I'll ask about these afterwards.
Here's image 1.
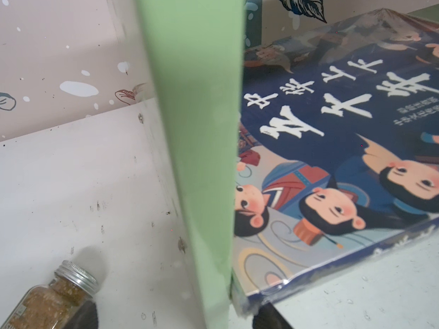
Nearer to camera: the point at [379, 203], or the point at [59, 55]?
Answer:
the point at [379, 203]
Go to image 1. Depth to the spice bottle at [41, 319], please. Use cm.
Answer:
16.3 cm
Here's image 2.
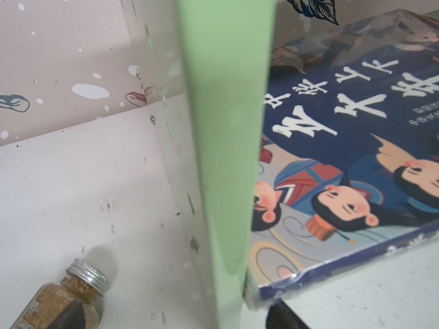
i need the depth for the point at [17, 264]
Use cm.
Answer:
24.4 cm
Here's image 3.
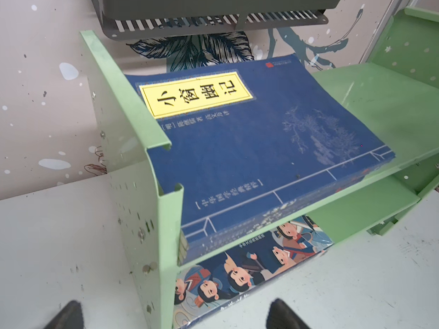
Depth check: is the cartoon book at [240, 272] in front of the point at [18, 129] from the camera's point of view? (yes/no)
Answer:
yes
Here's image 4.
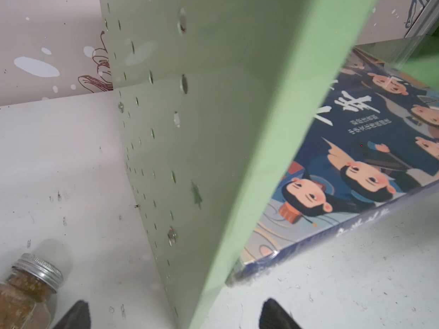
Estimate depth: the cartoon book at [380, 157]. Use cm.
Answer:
16.6 cm
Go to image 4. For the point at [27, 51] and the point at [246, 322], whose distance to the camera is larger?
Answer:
the point at [27, 51]
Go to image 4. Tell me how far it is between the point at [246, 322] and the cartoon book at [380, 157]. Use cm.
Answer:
16.8 cm
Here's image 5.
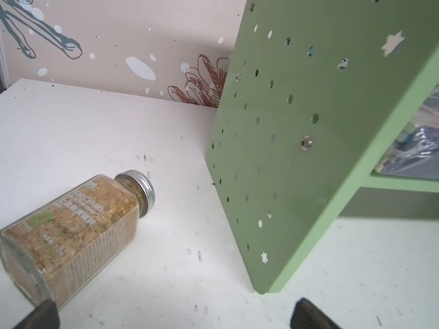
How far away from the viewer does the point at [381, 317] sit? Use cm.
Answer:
23.3 cm
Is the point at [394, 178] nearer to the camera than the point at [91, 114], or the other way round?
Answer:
the point at [394, 178]
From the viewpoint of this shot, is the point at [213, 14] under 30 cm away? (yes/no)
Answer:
no
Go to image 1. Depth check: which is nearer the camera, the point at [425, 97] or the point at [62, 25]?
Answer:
the point at [425, 97]
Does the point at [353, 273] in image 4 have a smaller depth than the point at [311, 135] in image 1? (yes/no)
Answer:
no
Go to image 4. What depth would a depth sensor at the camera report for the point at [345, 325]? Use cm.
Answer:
24.5 cm
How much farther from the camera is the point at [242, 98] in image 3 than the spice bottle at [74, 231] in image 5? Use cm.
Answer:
7.0 cm
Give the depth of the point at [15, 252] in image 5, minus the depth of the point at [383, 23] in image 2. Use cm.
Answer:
-12.6 cm
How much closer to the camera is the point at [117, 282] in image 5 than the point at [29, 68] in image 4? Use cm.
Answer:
18.3 cm
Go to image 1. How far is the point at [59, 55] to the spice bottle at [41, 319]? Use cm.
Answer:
37.8 cm
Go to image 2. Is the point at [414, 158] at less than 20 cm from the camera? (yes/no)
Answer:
yes
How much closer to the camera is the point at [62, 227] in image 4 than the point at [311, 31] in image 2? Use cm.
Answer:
29.1 cm
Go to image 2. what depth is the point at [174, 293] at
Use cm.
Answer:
23.0 cm
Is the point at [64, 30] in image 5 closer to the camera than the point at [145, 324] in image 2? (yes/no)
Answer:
no
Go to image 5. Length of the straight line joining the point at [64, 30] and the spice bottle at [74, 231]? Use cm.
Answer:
41.8 cm
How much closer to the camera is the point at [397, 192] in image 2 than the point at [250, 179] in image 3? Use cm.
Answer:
4.2 cm
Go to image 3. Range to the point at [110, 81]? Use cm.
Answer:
13.6 cm
